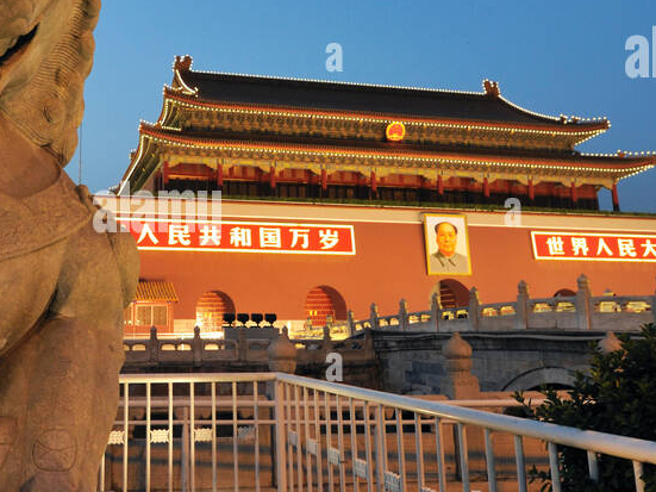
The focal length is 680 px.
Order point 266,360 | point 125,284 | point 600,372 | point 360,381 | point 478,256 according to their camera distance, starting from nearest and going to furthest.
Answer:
1. point 125,284
2. point 600,372
3. point 266,360
4. point 360,381
5. point 478,256

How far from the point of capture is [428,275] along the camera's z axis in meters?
21.9

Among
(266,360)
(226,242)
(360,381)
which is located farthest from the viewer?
(226,242)

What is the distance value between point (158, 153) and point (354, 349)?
8.67m

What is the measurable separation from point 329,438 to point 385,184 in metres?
20.8

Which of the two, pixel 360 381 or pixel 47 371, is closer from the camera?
pixel 47 371

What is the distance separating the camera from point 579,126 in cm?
2636

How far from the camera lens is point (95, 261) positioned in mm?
1488

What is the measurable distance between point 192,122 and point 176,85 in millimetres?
1551

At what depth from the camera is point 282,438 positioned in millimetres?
3727

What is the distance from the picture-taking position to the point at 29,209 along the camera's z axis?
131 cm

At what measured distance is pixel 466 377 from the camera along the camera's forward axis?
8.32m

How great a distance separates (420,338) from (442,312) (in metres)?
1.14

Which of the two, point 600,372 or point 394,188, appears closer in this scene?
point 600,372

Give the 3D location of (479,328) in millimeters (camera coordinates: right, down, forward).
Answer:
(2868, 1674, 14840)

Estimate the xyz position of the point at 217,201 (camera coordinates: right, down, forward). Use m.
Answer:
(-3.14, -1.24, 18.95)

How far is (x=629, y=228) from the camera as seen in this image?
24.8 metres

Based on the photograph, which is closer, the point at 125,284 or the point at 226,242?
the point at 125,284

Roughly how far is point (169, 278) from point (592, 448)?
1714 cm

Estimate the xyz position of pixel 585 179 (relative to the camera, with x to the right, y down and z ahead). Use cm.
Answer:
(834, -223, 2622)

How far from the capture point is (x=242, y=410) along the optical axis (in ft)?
32.5

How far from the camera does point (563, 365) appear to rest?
13.1 m

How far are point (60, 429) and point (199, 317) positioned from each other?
1749cm
